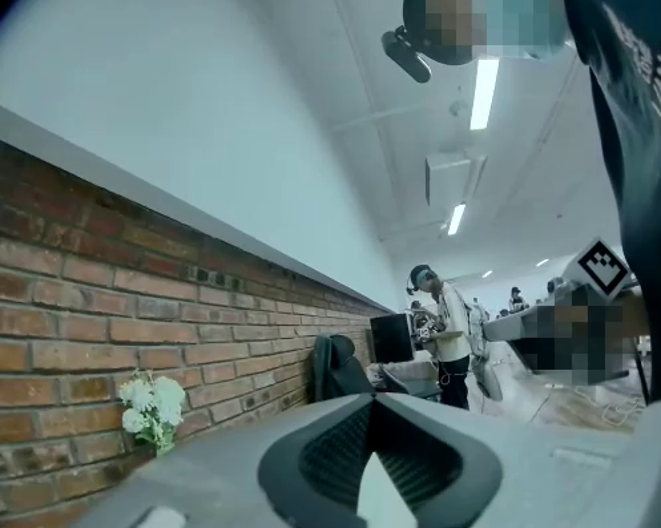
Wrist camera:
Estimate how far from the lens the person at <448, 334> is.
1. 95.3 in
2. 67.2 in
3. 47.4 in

3

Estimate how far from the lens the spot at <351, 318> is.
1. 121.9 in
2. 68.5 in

2

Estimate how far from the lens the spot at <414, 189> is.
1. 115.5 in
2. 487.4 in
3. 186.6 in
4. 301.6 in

1

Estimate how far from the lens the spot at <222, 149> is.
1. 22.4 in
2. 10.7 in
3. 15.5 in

1

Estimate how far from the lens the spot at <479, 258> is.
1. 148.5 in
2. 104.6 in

1

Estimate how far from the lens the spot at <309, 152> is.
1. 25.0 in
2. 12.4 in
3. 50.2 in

3

